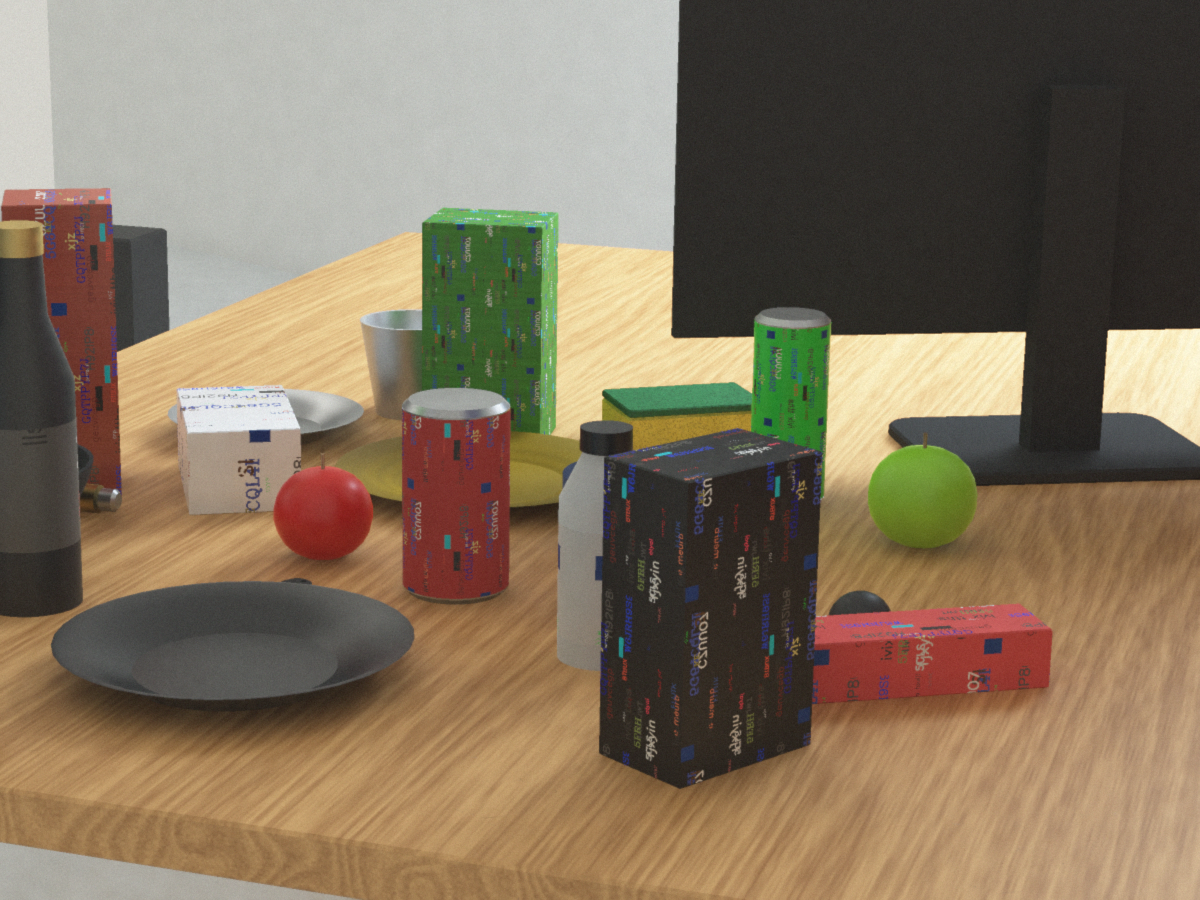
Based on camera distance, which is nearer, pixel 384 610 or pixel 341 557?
pixel 384 610

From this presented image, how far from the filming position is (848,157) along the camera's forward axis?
1793 millimetres

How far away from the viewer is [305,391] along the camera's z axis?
6.437 feet

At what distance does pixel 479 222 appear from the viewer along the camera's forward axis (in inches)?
72.34

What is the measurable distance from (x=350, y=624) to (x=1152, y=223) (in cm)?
74.3

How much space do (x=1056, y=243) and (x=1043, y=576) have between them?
1.070 ft

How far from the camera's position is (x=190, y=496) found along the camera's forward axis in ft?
5.51

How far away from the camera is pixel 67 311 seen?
1.68 m

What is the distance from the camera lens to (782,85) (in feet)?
5.81

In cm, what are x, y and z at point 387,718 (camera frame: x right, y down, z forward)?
(-11.4, 14.3, 132.2)

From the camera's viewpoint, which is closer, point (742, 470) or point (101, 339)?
point (742, 470)

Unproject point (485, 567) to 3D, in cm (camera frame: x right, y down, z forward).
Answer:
(-7.0, 7.2, 150.5)

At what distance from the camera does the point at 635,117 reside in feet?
16.43

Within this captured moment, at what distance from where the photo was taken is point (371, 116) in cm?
561.5

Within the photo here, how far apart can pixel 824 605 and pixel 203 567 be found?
1.293 feet

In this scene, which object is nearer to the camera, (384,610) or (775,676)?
(775,676)

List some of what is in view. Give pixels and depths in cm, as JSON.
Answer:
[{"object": "box", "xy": [235, 447], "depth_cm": 167.8}, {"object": "can", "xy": [455, 495], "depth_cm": 148.7}]

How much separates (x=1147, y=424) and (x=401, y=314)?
1.960ft
